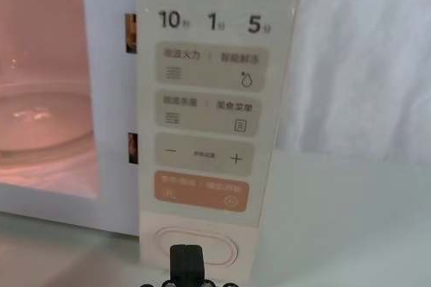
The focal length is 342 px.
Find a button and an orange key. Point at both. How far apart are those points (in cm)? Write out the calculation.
Button: pixel (219, 250), depth ~ 23.0 cm
Orange key: pixel (199, 191), depth ~ 21.2 cm
Offset in the image plane ~ 4.5 cm
Depth offset = 23.0 - 21.2 = 1.8 cm
Total distance = sqrt(offset in the image plane**2 + depth offset**2) = sqrt(4.5**2 + 1.8**2) = 4.8 cm
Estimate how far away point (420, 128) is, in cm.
48.0
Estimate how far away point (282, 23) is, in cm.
16.1
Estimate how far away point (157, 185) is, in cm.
21.7
